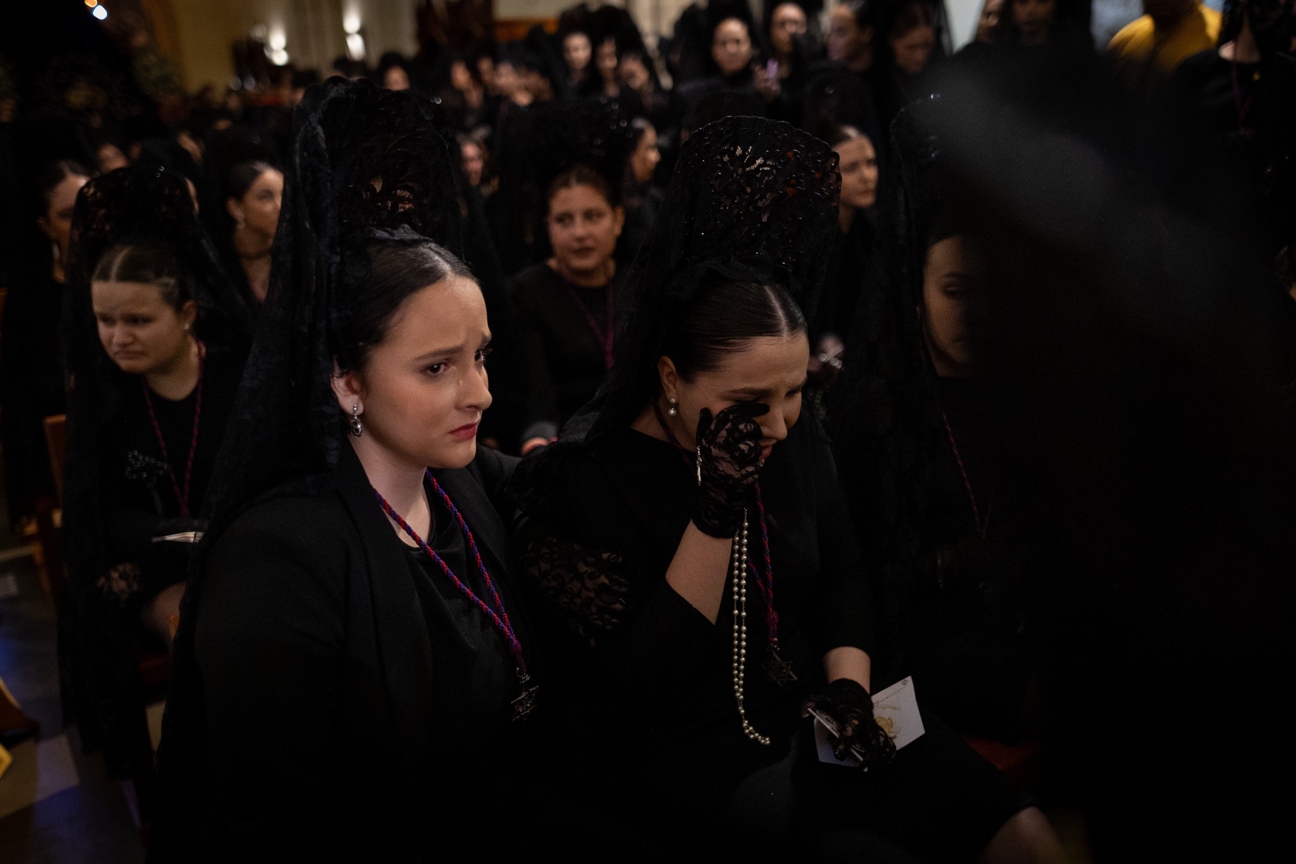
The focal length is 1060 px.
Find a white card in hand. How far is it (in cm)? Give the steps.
Pixel: (887, 718)
Edges: (819, 754), (917, 704)
Size in the image = sqrt((917 - 819)^2 + (754 - 704)^2) = 110 px
Actual size ≈ 10.8 cm
Distance from the camera = focal length * actual size / size in the image = 1060 * 10.8 / 110 = 104.1 cm
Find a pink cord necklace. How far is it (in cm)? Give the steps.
Pixel: (764, 583)
Edges: (655, 399), (795, 679)
Size in the image = sqrt((795 - 655)^2 + (679 - 399)^2) = 313 px
Actual size ≈ 31.7 cm
Distance from the camera = focal length * actual size / size in the image = 1060 * 31.7 / 313 = 107.4 cm
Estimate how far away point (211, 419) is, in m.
1.457
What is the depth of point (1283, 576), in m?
0.565
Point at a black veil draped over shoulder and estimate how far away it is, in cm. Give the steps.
Pixel: (295, 343)
Edges: (158, 849), (392, 91)
Size in the image = sqrt((392 - 158)^2 + (849 - 91)^2) = 793 px
Actual size ≈ 66.3 cm
Distance from the camera = focal length * actual size / size in the image = 1060 * 66.3 / 793 = 88.6 cm
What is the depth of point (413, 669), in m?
0.880
